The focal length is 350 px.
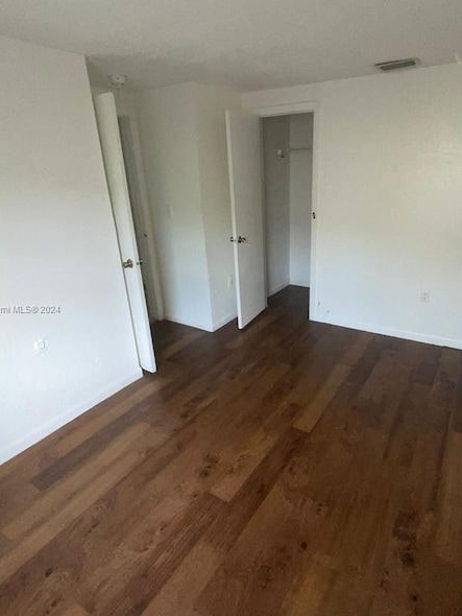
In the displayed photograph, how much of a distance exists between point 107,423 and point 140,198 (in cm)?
222

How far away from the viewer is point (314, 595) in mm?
1327

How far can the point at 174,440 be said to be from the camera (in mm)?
2210

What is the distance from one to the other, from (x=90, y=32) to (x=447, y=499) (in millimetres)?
2958

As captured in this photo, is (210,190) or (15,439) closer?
(15,439)

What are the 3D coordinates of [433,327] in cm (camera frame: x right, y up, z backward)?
(186, -18, -301)

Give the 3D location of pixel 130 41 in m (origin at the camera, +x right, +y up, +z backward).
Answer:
(-0.54, 1.46, -1.96)

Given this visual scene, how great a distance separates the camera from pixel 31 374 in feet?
7.27

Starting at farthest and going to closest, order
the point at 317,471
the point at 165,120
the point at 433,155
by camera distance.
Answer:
the point at 165,120, the point at 433,155, the point at 317,471

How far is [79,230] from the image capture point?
2.32 meters

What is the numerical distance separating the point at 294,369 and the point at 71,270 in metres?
1.81

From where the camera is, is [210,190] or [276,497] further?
[210,190]

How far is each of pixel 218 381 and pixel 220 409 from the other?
1.15 feet

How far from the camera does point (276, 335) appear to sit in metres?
3.45

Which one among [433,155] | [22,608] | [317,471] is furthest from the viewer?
[433,155]

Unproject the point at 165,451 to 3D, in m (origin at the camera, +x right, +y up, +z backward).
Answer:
(-0.39, -0.87, -2.13)

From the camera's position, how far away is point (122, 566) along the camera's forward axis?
59.9 inches

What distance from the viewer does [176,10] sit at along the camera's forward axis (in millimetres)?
1600

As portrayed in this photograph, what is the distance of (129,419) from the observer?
8.00 ft

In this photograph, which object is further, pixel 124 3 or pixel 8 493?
pixel 8 493

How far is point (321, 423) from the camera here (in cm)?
222

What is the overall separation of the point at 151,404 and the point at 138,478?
2.16 ft

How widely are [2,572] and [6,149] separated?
202 centimetres
